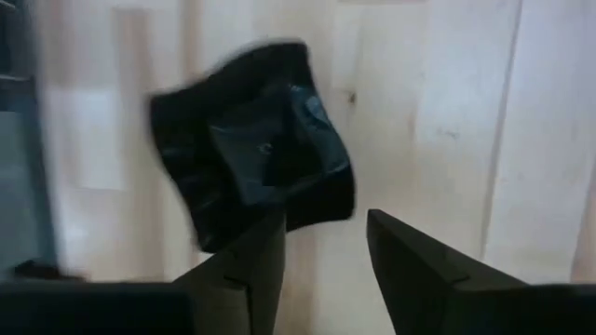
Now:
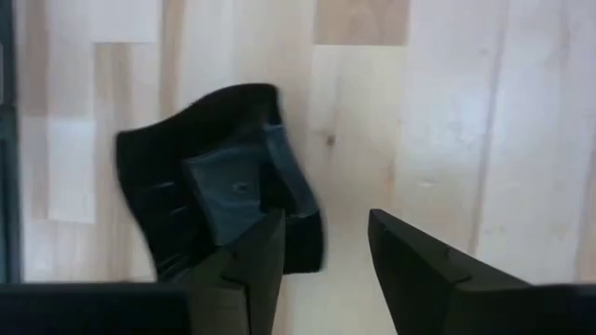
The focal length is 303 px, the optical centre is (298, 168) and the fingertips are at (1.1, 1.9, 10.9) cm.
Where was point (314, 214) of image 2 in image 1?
[345, 168]
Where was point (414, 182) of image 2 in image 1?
[434, 136]
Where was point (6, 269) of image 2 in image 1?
[46, 235]
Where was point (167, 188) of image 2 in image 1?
[196, 153]
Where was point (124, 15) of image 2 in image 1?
out of view
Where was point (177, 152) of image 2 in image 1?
[204, 116]
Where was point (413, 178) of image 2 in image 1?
[432, 132]
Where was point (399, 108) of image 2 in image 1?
[418, 63]
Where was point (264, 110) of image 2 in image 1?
[290, 70]
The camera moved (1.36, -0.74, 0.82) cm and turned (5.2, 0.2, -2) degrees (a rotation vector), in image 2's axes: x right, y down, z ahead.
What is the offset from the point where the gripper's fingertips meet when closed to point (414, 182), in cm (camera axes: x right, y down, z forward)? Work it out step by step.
In image 1: (434, 136)
Lens distortion: small
Corrected for the turn = (434, 136) rotated by (-5.2, -0.2, 2) degrees = (433, 168)
Shift in x = 433 - 414 = 19 px
Pixels from centre = 433 - 298 = 135 px
Depth = (focal length × move right - pixels from centre × move ahead) / shift = (303 × 1.36 - 135 × 0.82) / 19 = (412.08 - 110.7) / 19 = 301.38 / 19 = 15.9 cm
Right of the camera = (x - centre x) × depth / focal length = (414 - 298) × 15.9 / 303 = 6.1 cm
Down from the camera = (y - centre y) × depth / focal length = (182 - 168) × 15.9 / 303 = 0.7 cm
Offset = (right, down, depth) - fingertips = (6.1, 0.7, 15.9) - (1.1, 1.9, 10.9) = (5.0, -1.2, 5.0) cm
Is that point where the fingertips would close? no
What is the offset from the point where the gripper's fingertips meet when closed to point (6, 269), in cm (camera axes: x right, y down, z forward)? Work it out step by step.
In image 1: (46, 235)
Lens distortion: small
Corrected for the turn = (46, 235) rotated by (-5.2, -0.2, 2) degrees = (36, 256)
Shift in x = 36 - 6 = 30 px
Pixels from centre = 36 - 298 = -262 px
Depth = (focal length × move right - pixels from centre × move ahead) / shift = (303 × 1.36 - (-262) × 0.82) / 30 = (412.08 - (-214.84)) / 30 = 626.92 / 30 = 20.9 cm
Right of the camera ≈ -20.4 cm
Down from the camera ≈ 7.0 cm
Offset = (right, down, depth) - fingertips = (-20.4, 7.0, 20.9) - (1.1, 1.9, 10.9) = (-21.5, 5.1, 10.0) cm
Is that point where the fingertips would close? no
